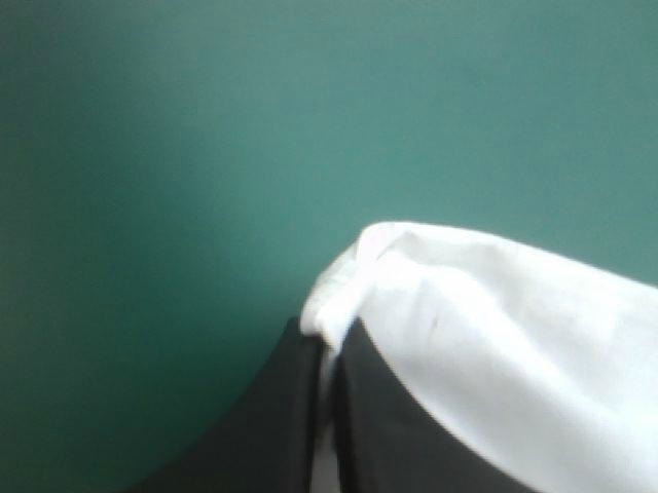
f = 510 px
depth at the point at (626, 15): 142 mm
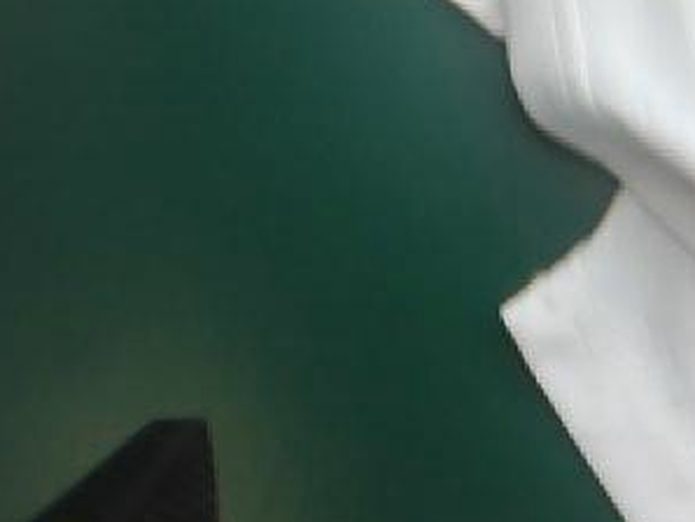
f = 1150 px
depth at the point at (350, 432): 288 mm
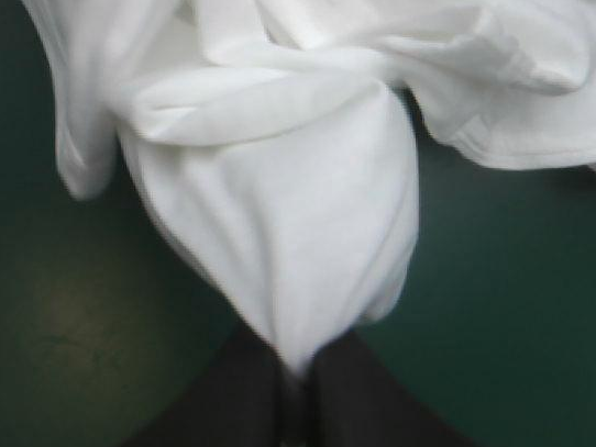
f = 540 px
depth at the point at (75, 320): 250 mm
